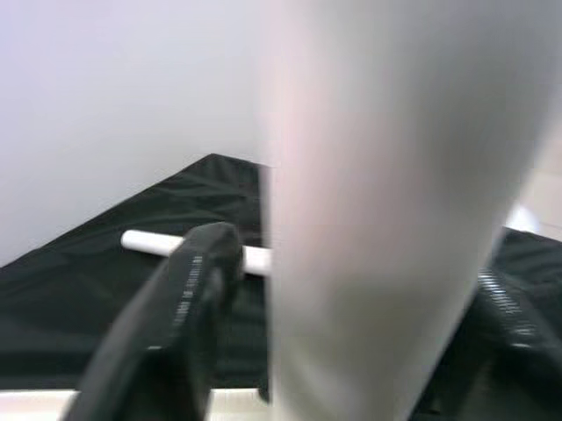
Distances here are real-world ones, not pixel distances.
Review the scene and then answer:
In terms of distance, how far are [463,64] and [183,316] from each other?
0.062 metres

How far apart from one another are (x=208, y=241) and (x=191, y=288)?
0.011 metres

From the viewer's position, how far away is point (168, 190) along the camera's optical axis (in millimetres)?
629

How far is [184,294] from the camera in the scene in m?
0.061

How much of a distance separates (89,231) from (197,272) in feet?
1.792

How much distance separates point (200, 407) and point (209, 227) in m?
0.043

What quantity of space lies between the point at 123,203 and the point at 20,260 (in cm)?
15.7

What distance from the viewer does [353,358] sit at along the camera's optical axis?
0.208ft

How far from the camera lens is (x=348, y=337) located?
0.062 meters

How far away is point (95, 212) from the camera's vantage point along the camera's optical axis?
0.510m

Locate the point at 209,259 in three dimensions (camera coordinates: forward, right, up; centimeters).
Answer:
(6.7, -1.4, -0.9)

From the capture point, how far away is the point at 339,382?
0.219ft

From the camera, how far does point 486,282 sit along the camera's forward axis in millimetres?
64

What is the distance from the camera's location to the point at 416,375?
0.065 m

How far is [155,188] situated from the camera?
622 mm

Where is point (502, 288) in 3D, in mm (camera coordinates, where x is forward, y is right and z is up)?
(63, 39, -14)

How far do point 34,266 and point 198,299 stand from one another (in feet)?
1.728

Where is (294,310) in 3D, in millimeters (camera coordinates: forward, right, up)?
(68, 2, -19)
